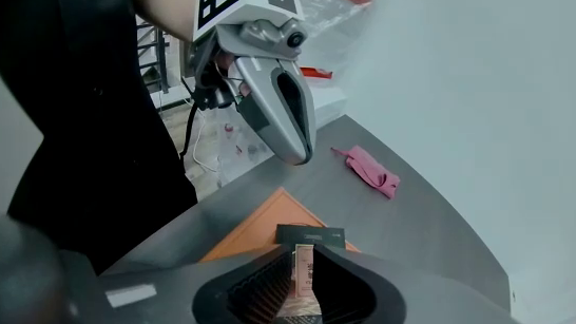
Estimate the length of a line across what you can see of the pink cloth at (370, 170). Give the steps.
Actual size ≈ 15.8 cm
Edge pixels: (346, 151), (395, 190)
Size in pixels = sqrt((395 - 346)^2 + (190 - 151)^2) = 63 px
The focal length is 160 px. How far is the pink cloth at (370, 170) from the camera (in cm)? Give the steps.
Distance from the camera = focal length * actual size / size in pixels = 160 * 15.8 / 63 = 40.1 cm
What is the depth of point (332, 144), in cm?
42.5
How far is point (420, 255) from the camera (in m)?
0.289
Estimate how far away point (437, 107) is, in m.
0.394
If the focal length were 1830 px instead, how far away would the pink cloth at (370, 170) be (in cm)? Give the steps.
Distance from the camera = focal length * actual size / size in pixels = 1830 * 15.8 / 63 = 459.0 cm
